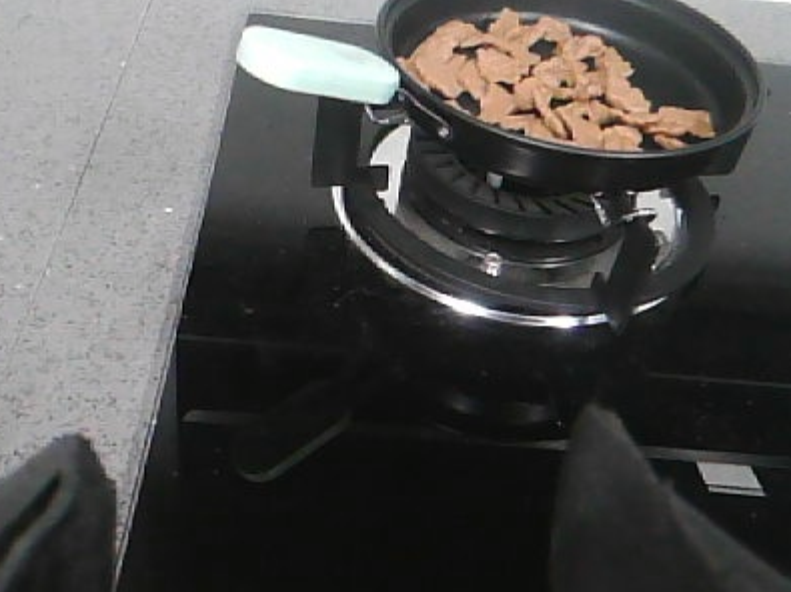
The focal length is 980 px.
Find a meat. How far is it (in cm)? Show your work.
Pixel: (545, 81)
Opposite edges: (424, 41), (713, 129)
Size in pixels = sqrt((713 - 424)^2 + (129 - 41)^2) = 302 px
Real size ≈ 13.0 cm
Depth = focal length * real size / size in pixels = 980 * 13.0 / 302 = 42.2 cm
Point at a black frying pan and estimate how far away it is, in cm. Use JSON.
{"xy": [691, 65], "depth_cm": 45.1}
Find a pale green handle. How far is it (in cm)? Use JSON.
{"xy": [291, 61], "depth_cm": 32.4}
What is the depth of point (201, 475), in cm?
34.4
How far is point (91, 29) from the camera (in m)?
0.57
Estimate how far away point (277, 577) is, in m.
0.32
